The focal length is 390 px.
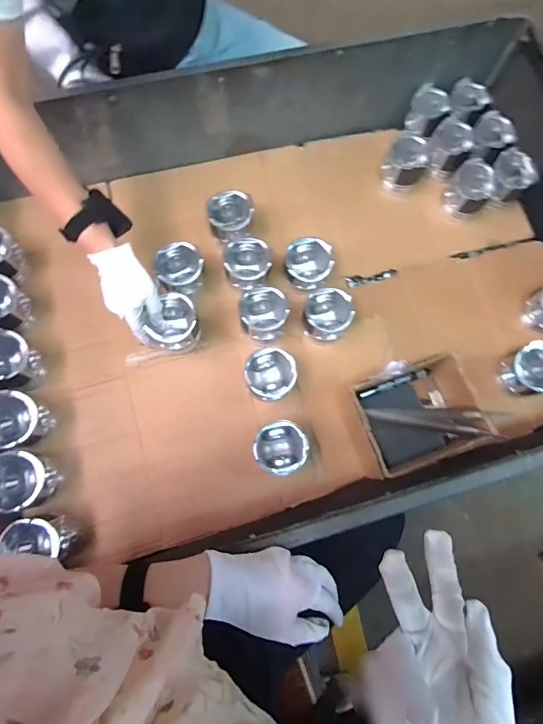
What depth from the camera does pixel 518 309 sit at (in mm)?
758

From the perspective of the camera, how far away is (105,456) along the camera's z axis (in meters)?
0.650

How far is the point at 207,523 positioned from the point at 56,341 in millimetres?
415

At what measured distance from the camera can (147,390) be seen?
2.240 feet

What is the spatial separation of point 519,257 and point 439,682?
750 millimetres

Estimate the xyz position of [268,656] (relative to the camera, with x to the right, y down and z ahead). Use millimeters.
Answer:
(-4, 370, 494)

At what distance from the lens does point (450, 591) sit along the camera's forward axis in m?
0.307

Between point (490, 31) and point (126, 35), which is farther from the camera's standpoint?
point (490, 31)

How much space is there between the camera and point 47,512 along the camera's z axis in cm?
61.6

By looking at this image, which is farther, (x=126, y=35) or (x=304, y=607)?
(x=126, y=35)

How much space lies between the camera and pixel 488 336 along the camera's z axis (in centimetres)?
76.8

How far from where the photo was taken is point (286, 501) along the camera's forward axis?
2.168 feet

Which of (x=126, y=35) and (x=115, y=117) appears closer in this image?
(x=126, y=35)

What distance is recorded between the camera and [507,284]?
0.764 m

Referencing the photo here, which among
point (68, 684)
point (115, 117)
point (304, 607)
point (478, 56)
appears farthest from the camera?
point (478, 56)

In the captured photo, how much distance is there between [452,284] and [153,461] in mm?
646

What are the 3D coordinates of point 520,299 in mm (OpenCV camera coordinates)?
(480, -121, 758)

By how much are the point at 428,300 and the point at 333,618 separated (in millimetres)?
576

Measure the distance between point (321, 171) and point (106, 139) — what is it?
407 millimetres

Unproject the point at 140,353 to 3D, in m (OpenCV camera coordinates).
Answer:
(-0.231, -0.015, 0.697)

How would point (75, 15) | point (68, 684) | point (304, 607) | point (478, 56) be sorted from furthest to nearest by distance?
point (478, 56)
point (75, 15)
point (304, 607)
point (68, 684)

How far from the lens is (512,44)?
2.399ft

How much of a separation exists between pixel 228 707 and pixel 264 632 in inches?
3.90
